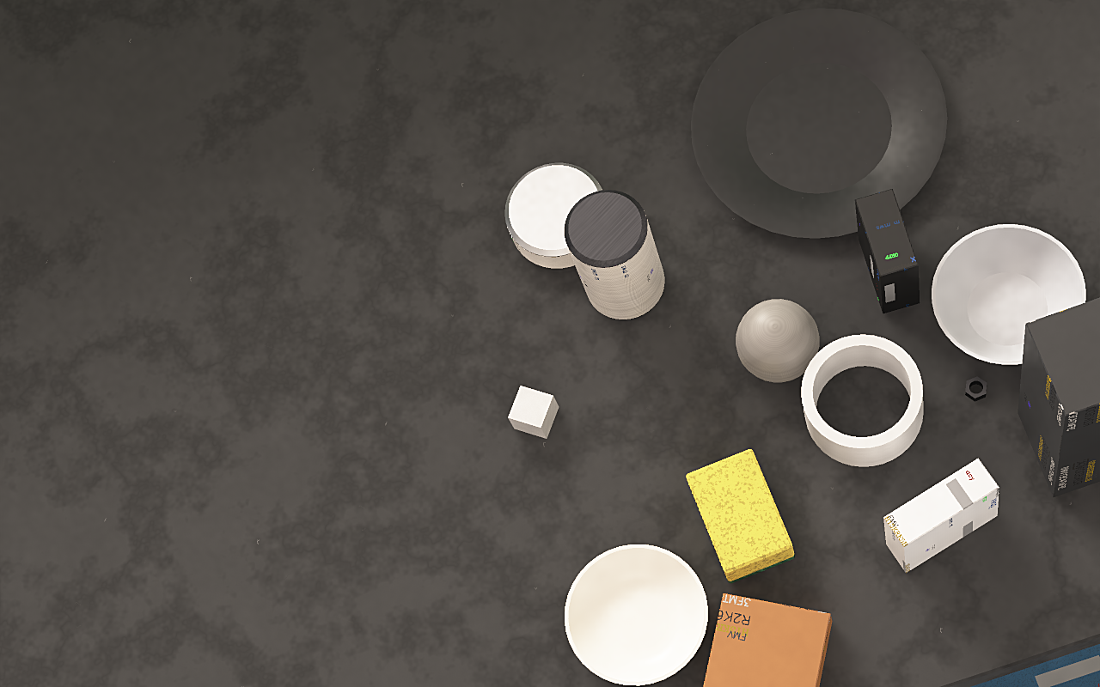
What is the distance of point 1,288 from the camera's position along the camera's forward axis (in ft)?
6.42

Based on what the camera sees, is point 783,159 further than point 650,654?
Yes

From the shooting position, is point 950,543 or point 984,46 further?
point 984,46

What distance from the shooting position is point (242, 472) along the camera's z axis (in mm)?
1857

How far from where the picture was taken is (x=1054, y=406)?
1.58 meters

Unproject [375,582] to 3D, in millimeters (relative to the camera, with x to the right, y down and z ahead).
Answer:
(-141, 193, 1804)

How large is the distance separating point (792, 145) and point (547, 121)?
0.698 feet

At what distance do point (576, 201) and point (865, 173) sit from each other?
24.1 centimetres

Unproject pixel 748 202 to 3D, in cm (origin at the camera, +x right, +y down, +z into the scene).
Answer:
(16.4, -11.7, 185.2)

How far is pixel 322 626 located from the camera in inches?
70.82

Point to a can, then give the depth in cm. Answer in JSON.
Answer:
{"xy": [614, 254], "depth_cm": 173.7}

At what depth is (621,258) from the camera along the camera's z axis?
5.697 feet

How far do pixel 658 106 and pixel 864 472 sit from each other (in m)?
0.37

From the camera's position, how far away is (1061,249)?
5.801 ft

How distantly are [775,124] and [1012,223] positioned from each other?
0.21 metres

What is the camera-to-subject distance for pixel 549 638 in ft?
5.79

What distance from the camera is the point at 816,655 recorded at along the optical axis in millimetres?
1697
